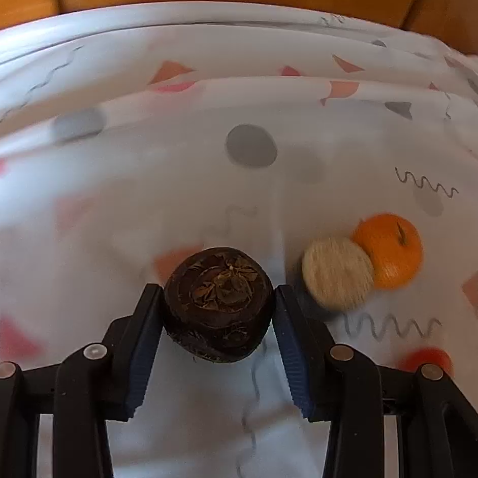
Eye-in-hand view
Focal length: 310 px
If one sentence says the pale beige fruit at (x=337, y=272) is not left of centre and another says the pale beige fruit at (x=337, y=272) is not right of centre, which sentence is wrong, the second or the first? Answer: the second
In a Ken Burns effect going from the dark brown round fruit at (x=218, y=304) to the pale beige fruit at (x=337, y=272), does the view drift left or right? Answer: right
